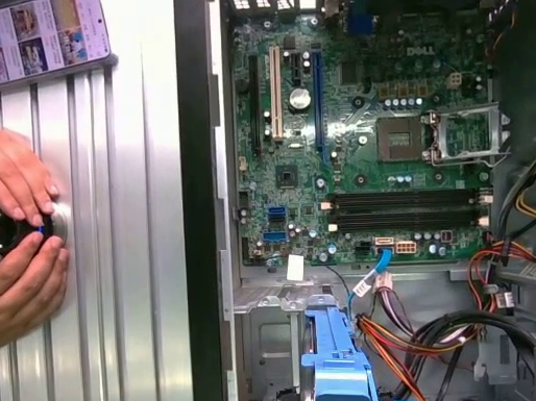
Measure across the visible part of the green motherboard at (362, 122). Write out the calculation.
Actual size ≈ 21.7 cm
Edge pixels: (360, 34), (367, 260)
Apparent size = √((367 - 360)² + (260 - 34)²) = 226 px
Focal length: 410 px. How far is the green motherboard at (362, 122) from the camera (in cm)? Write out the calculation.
Distance from the camera = focal length · actual size / apparent size = 410 · 21.7 / 226 = 39.4 cm
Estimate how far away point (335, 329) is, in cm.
20.1
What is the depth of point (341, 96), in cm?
39.6
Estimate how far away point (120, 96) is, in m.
0.42
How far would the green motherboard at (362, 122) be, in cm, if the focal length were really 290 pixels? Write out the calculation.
Distance from the camera = focal length · actual size / apparent size = 290 · 21.7 / 226 = 27.8 cm
